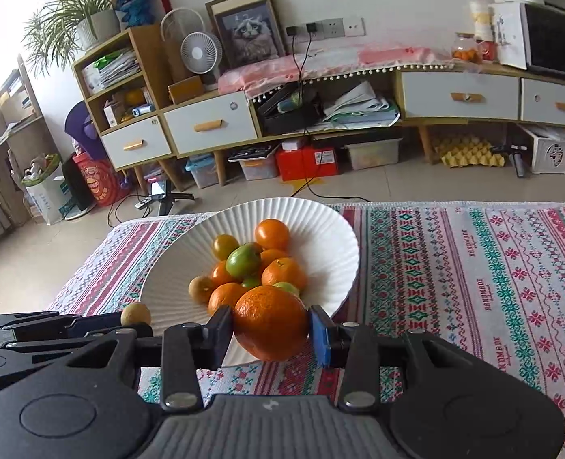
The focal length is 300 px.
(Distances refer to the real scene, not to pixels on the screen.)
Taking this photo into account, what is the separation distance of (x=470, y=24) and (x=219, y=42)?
1.033m

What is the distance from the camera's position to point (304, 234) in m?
0.303

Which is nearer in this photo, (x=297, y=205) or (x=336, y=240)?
(x=336, y=240)

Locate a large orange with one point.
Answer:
[269, 322]

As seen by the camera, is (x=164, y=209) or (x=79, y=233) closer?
(x=164, y=209)

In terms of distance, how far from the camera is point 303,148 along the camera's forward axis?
1.114 metres

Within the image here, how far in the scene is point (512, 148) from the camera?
0.883m

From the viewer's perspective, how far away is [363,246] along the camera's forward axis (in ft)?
1.013

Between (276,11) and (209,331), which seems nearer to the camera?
(209,331)

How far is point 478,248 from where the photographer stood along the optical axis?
266 mm

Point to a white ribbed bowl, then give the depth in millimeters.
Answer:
(325,225), 291 millimeters

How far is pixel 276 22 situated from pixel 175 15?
17.66 inches

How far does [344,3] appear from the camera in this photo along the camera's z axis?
953 mm

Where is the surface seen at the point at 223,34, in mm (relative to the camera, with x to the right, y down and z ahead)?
(-242, -844, 1089)

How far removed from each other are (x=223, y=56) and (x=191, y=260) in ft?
3.787

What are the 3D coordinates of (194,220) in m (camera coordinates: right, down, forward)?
(-0.130, -0.013, 0.434)

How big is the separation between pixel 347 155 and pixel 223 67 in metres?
0.655

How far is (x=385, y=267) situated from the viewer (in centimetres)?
27.8

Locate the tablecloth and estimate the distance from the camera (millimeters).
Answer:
(474, 274), 244 millimeters

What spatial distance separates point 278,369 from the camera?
8.57 inches
